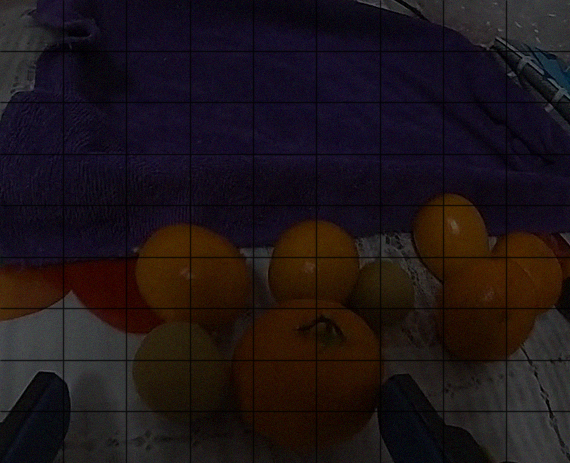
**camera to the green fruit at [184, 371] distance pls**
4.5 inches

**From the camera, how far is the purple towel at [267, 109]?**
9.5 inches

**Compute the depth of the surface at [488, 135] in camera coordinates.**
11.9 inches

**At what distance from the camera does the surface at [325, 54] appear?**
12.7 inches

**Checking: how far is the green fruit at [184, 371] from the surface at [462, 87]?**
13.3 inches

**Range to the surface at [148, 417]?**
4.8 inches

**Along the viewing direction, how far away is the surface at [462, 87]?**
14.1 inches

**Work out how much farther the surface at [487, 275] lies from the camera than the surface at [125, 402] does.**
1.5 inches

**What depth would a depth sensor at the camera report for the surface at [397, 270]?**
6.5 inches

